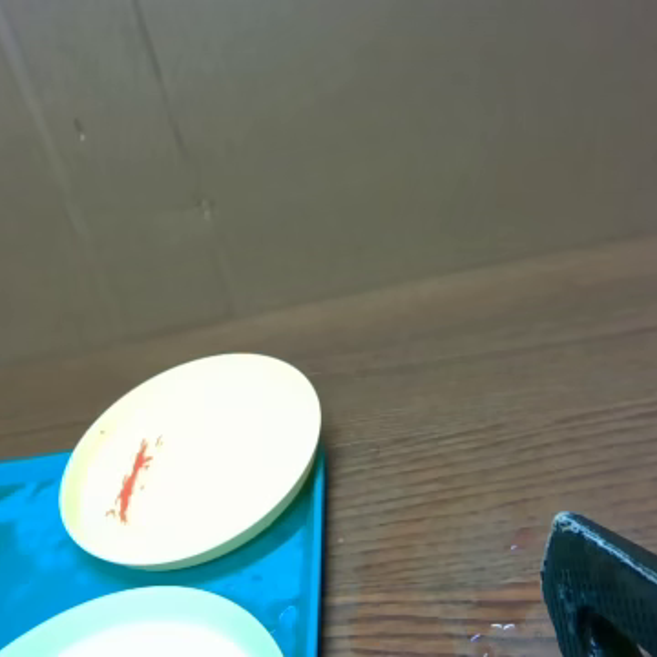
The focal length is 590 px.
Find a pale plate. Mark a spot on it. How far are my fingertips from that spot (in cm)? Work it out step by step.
Where the fingertips would meet: at (256, 543), depth ≈ 9.5 cm
Pale plate: at (187, 468), depth ≈ 41.7 cm
Ahead = object depth - fingertip depth = 41.7 - 9.5 = 32.2 cm
Right of the fingertips ≈ -4.9 cm
Down from the fingertips ≈ 6.5 cm
Distance = √(ahead² + right² + down²) = √(32.2² + (-4.9)² + 6.5²) = 33.2 cm
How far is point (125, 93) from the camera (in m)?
0.578
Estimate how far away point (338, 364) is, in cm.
50.6
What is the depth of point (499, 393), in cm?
40.8
